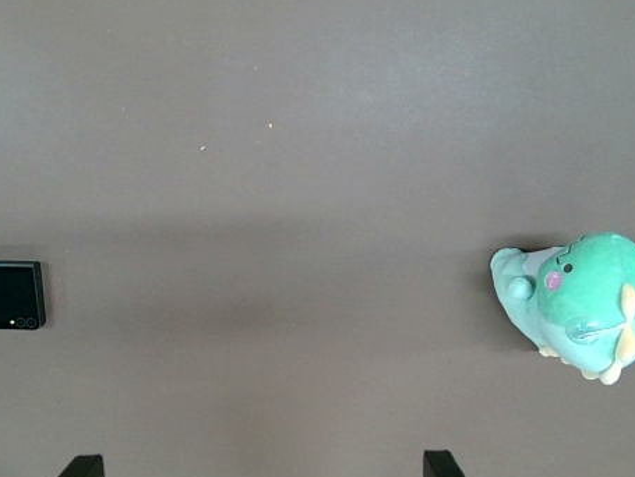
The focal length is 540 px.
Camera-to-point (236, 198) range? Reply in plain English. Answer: Close to 61.8 cm.
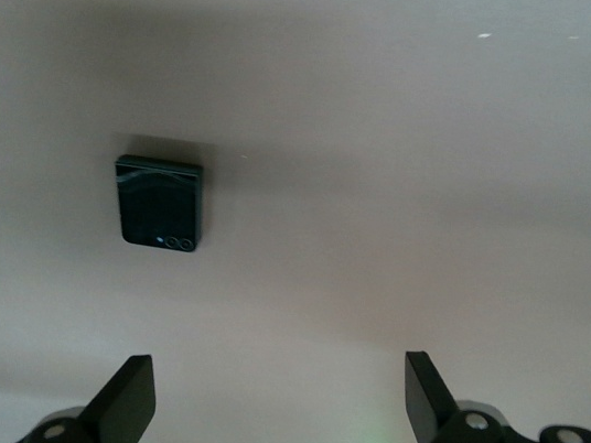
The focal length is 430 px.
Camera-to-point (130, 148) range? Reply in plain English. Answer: Close to 36.7 cm.
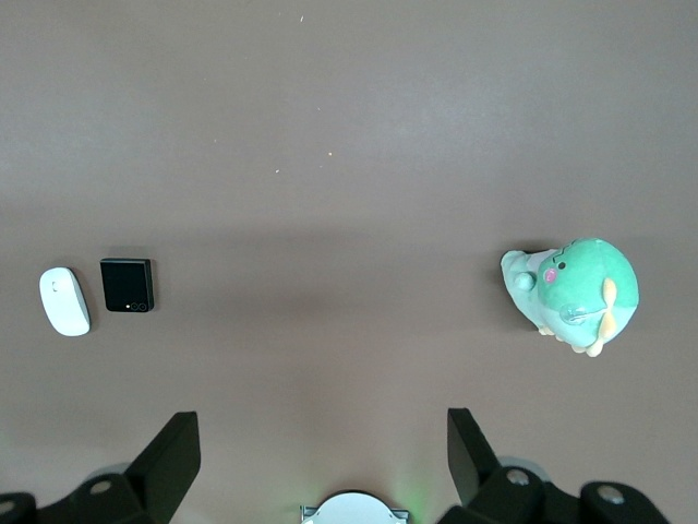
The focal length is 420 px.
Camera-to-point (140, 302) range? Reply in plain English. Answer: Close to 64.9 cm.
